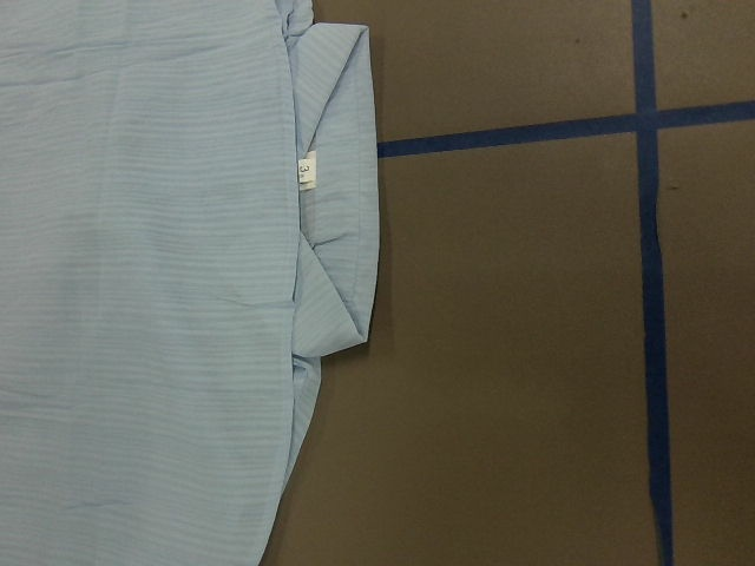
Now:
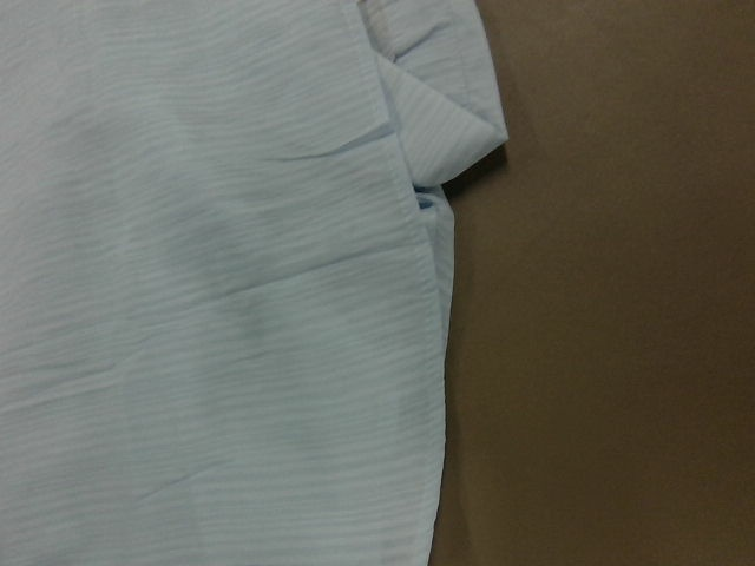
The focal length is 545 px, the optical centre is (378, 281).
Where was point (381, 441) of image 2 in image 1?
[226, 530]
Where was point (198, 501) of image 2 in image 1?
[100, 527]
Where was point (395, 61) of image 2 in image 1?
[313, 248]
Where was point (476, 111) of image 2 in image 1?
[353, 310]
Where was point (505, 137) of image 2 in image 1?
[364, 339]
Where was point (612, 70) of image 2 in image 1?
[454, 312]
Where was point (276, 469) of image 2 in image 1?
[155, 524]
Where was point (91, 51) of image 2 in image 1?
[107, 164]
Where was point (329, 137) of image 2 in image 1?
[250, 293]
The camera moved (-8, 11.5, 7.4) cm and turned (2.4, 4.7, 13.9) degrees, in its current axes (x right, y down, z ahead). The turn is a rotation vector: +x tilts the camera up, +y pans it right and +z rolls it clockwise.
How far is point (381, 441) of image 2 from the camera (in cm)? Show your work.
Match in image 1: (226, 530)
Lens distortion: small
With the camera's turn undone = (226, 530) rotated by (-2.4, -4.7, -13.9) degrees = (244, 600)
Disparity in y = 600 - 441 = 159 px
Pixels from centre = 600 - 281 = 319 px
Depth = (focal length * move down - pixels from centre * move ahead) / disparity = (545 * 11.5 - 319 * 7.4) / 159 = (6267.5 - 2360.6) / 159 = 3906.9 / 159 = 24.6 cm
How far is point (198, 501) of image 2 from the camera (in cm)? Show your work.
Match in image 1: (100, 527)
Lens distortion: small
With the camera's turn undone = (100, 527) rotated by (-2.4, -4.7, -13.9) degrees = (110, 636)
Disparity in y = 636 - 501 = 135 px
Pixels from centre = 636 - 281 = 355 px
Depth = (focal length * move down - pixels from centre * move ahead) / disparity = (545 * 11.5 - 355 * 7.4) / 135 = (6267.5 - 2627) / 135 = 3640.5 / 135 = 27.0 cm
